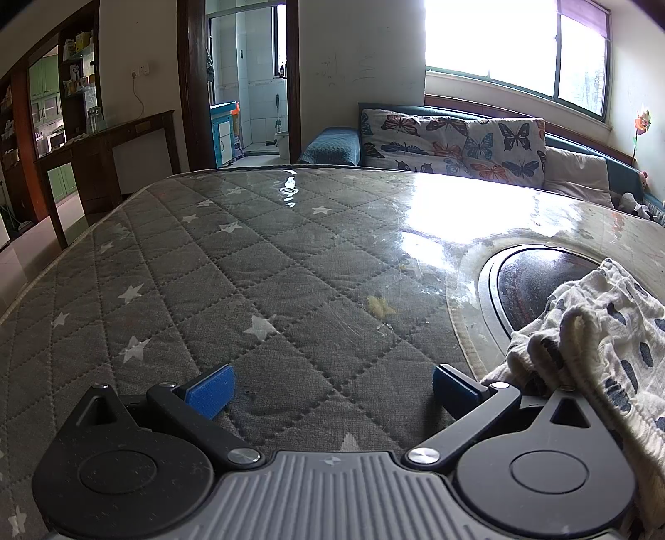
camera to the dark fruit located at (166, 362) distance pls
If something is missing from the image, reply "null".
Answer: null
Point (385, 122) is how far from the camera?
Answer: Roughly 1455 millimetres from the viewpoint.
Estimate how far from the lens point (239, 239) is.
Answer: The camera is 275 millimetres from point (239, 239).
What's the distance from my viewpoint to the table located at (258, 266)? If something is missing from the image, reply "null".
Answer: It's roughly 237 millimetres from the lens.
